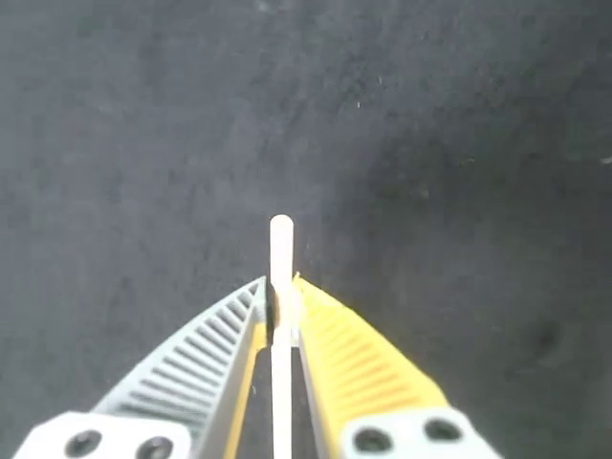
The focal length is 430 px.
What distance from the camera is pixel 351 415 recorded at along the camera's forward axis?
0.082 m

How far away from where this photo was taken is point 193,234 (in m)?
0.182

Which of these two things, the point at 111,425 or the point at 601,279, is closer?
the point at 111,425

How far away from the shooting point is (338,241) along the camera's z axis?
7.12 inches

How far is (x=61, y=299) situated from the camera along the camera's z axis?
0.195 m

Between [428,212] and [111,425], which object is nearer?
[111,425]

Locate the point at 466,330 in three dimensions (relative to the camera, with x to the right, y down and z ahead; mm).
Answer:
(76, 47, 194)

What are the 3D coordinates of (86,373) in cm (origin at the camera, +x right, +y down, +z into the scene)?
(-10.0, 7.1, 20.8)

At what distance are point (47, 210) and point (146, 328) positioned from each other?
6.6cm

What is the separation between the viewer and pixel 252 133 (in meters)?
0.166

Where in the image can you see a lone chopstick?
[279,234]

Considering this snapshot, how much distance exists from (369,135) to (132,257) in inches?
4.38

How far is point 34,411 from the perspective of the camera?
0.217 metres

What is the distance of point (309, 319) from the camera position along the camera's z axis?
0.374ft

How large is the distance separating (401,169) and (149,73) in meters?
0.101

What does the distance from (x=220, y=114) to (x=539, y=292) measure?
15.2 cm

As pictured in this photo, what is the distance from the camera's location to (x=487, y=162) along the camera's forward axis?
0.168 metres
